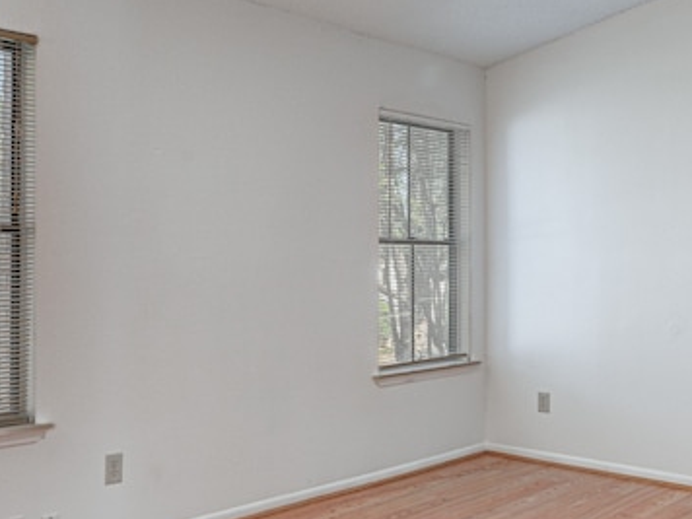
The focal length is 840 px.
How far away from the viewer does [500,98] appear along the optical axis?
5.42m

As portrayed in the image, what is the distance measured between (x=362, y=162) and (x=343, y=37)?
68cm

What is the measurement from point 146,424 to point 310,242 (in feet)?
4.15

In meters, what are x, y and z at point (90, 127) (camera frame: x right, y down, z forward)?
(-1.04, -0.54, 3.40)

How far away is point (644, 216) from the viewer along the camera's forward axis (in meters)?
4.77

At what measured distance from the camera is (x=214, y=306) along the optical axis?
3.86 meters

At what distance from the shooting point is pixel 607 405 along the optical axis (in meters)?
4.92

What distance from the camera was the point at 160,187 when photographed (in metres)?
3.64

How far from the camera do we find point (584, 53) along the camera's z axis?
502 cm

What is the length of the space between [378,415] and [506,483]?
0.81 metres

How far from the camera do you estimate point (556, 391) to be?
5150 mm

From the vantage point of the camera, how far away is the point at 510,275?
5.38 metres

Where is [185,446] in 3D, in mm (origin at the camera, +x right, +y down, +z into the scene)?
(-711, 826, 3750)

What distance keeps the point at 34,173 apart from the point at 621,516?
10.2 ft

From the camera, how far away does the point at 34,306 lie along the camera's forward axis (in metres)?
3.22

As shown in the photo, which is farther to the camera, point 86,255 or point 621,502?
point 621,502

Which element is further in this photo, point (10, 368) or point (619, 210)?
point (619, 210)

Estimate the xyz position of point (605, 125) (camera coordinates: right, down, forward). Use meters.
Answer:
(1.54, -0.80, 4.93)

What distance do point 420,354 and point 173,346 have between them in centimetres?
186

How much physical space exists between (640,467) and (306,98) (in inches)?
110

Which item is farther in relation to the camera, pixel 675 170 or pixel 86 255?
pixel 675 170
